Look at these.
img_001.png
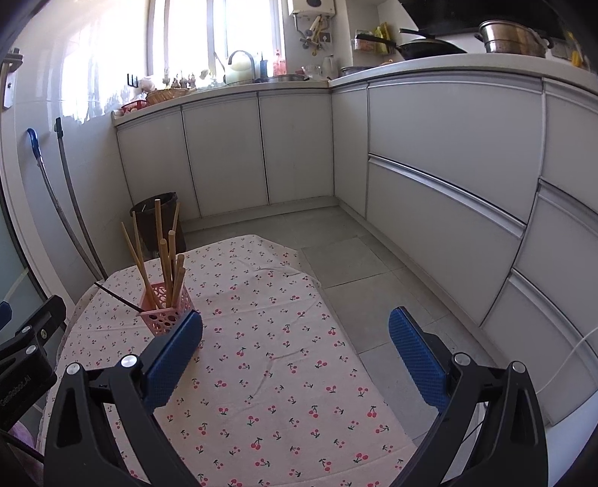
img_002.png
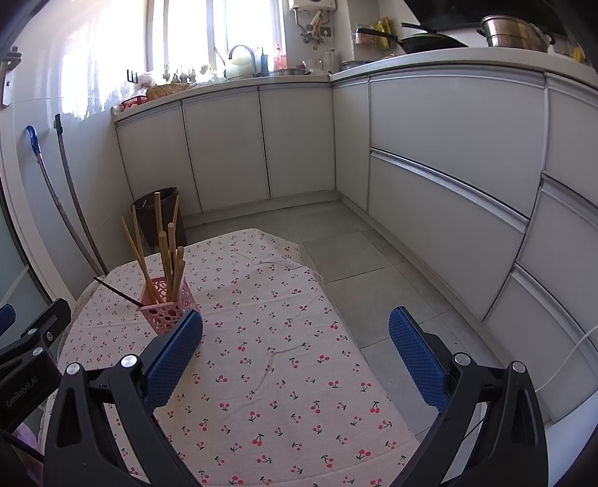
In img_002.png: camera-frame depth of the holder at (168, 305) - 0.281 m
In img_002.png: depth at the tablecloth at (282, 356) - 0.319 m
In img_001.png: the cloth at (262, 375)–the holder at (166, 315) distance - 0.165 m
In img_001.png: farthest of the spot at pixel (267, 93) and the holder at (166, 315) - the spot at pixel (267, 93)
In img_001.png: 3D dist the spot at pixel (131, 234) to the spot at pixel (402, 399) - 1.375 m
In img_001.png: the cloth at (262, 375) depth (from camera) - 0.297 m
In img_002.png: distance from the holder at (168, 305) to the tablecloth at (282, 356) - 0.181 m
